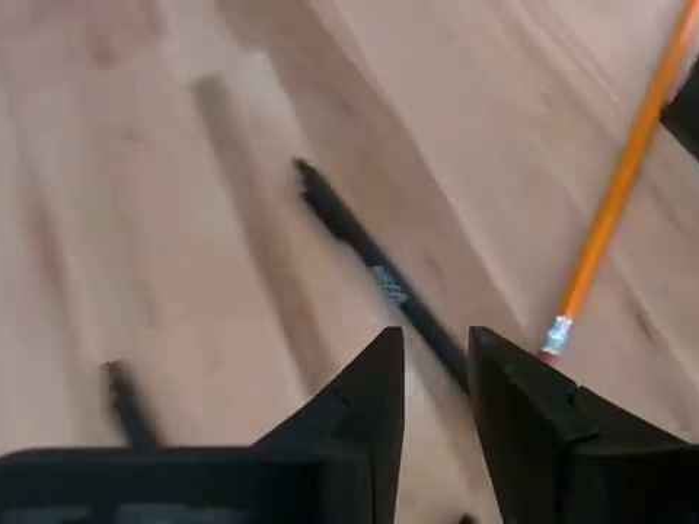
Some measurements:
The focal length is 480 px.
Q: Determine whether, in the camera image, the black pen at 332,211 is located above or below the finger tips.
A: above
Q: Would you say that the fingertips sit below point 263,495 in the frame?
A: no
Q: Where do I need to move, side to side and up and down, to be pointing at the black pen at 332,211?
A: 0.038 m to the left; 0.006 m up
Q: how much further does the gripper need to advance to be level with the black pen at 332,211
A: 0.100 m
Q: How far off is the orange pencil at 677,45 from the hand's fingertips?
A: 0.175 m
